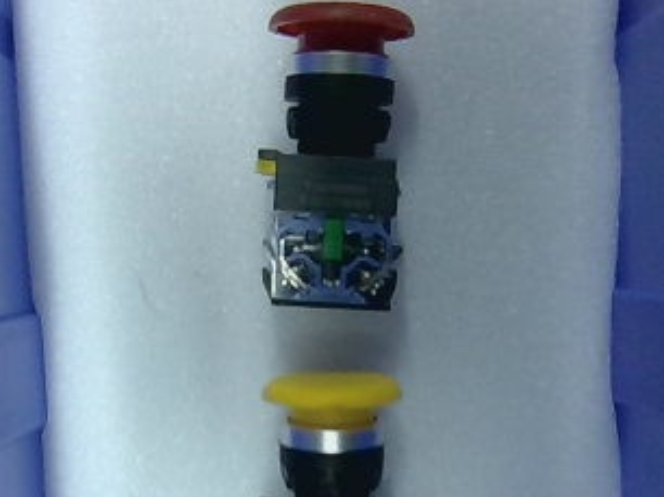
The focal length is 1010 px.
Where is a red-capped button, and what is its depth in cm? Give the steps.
Position in the image: (324, 24)
Edge pixels: (270, 25), (413, 29)
Size in the image = √((413 − 270)² + (29 − 25)²) = 143 px
Actual size ≈ 3.8 cm
Distance = focal length × actual size ÷ size in the image = 1010 × 3.8 ÷ 143 = 26.8 cm
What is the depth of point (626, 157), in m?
0.294
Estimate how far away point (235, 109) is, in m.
0.296
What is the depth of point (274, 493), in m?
0.313
